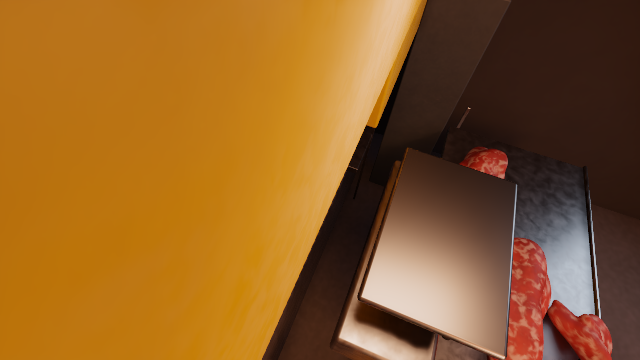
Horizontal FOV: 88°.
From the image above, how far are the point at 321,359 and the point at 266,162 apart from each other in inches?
90.52

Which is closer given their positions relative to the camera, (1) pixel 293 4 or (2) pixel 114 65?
(2) pixel 114 65

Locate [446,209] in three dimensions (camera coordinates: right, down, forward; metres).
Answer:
(0.467, 0.109, 1.227)

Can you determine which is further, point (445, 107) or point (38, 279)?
point (445, 107)

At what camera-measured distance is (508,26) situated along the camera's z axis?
2154 mm

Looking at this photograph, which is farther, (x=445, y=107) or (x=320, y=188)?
(x=445, y=107)

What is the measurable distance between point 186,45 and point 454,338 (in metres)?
1.112

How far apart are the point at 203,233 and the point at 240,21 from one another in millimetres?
82

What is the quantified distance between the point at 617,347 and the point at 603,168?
4.355ft

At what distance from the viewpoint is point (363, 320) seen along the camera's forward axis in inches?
46.76

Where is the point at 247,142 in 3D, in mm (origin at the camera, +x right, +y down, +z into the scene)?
(-32, -17, 147)

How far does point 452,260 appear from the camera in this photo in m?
1.114

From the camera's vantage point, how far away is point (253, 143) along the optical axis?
154 mm

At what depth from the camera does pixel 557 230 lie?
1.807 metres

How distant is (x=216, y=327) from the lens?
197mm

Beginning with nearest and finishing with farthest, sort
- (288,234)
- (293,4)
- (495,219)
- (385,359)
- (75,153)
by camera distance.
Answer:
1. (75,153)
2. (293,4)
3. (288,234)
4. (385,359)
5. (495,219)

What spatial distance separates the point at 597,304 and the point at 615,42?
155.5 cm

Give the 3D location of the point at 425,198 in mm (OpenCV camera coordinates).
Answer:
(396, 69, 1248)

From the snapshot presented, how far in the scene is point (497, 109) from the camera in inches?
103.61

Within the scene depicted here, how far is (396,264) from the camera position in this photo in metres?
1.094

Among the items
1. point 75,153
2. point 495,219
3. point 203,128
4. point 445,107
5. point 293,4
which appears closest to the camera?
point 75,153

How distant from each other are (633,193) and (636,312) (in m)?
0.950

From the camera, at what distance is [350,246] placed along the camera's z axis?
2.615 m
